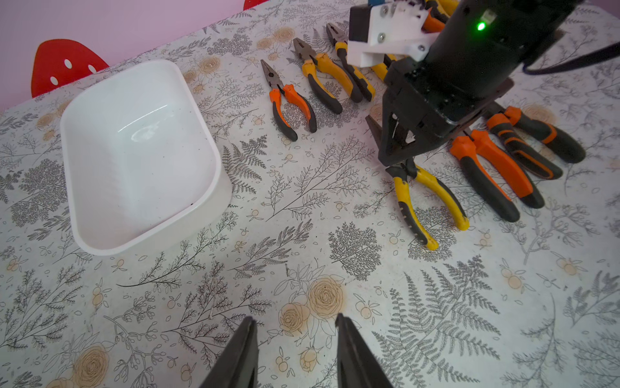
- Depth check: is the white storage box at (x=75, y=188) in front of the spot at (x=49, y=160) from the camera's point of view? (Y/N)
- Y
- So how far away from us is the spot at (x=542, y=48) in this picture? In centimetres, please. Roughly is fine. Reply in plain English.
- Relative to the camera, the spot at (x=542, y=48) sits at a depth of 11 centimetres.
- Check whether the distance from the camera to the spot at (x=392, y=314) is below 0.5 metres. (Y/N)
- Y
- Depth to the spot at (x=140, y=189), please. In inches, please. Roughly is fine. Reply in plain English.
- In this image, the depth of the spot at (x=140, y=189) is roughly 12 inches.
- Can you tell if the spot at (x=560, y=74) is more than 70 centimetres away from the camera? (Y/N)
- N
